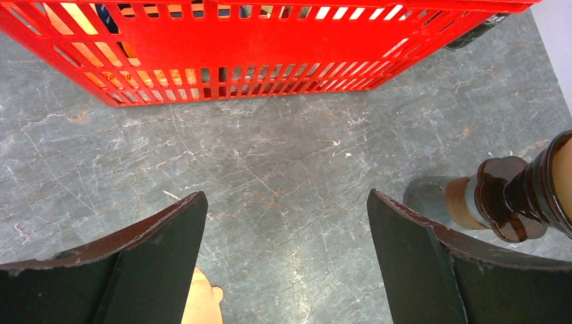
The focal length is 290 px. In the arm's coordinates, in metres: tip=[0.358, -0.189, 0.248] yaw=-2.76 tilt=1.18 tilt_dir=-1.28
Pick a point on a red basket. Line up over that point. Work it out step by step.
Red basket: at (171, 50)
Spot straight below the gripper: (244, 229)
Error right in the picture ≈ -0.083 m
Error up in the picture ≈ 0.138 m
Picture right, in the arm's axes = (cos(yaw), sin(yaw)) = (cos(-2.76), sin(-2.76)) = (-0.928, -0.372)
Picture up, in the arm's axes = (-sin(yaw), cos(yaw)) = (0.372, -0.928)
Move = error right × picture right + error up × picture up = -0.083 × (-0.928, -0.372) + 0.138 × (0.372, -0.928) = (0.128, -0.097) m
New position = tip + move = (0.358, -0.189) + (0.128, -0.097) = (0.486, -0.286) m
Distance to move = √(0.128² + (-0.097)²) = 0.161 m
Lined up before the move (within 0.02 m)? 0.161 ≥ 0.02, so no
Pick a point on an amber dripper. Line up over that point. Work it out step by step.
Amber dripper: at (503, 200)
Spot straight below the gripper: (244, 229)
Error right in the picture ≈ 0.260 m
Error up in the picture ≈ 0.025 m
Picture right, in the arm's axes = (cos(yaw), sin(yaw)) = (cos(-2.76), sin(-2.76)) = (-0.928, -0.372)
Picture up, in the arm's axes = (-sin(yaw), cos(yaw)) = (0.372, -0.928)
Move = error right × picture right + error up × picture up = 0.260 × (-0.928, -0.372) + 0.025 × (0.372, -0.928) = (-0.232, -0.120) m
New position = tip + move = (0.358, -0.189) + (-0.232, -0.120) = (0.126, -0.309) m
Distance to move = √((-0.232)² + (-0.120)²) = 0.261 m
Lined up before the move (within 0.02 m)? 0.261 ≥ 0.02, so no
